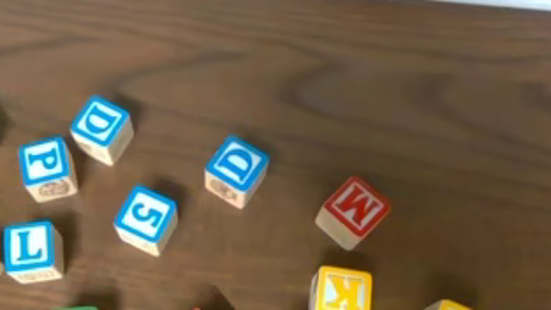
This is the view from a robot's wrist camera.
Q1. Check whether the distance from the camera to the spot at (x=201, y=9) is below 80 cm. True or false?
A1. true

Q2. Report the depth value at the spot at (x=136, y=219). Reply in plain English.
A2. The distance from the camera to the spot at (x=136, y=219) is 34.0 cm.

Q3. Give me the range from the camera to the spot at (x=206, y=13). Reply in plain English.
A3. Relative to the camera, the spot at (x=206, y=13) sits at a depth of 44.8 cm.

Q4. how far apart the spot at (x=264, y=4) and the spot at (x=206, y=13)
Reply in plain English.
A4. In the real scene, the spot at (x=264, y=4) and the spot at (x=206, y=13) are separated by 4.5 cm, point to point.

Q5. quick q: the spot at (x=196, y=138) under 60 cm from the cam? True or false?
A5. true

Q6. Depth reading at the spot at (x=279, y=226)? Reply in plain English.
A6. The range from the camera to the spot at (x=279, y=226) is 38.1 cm.

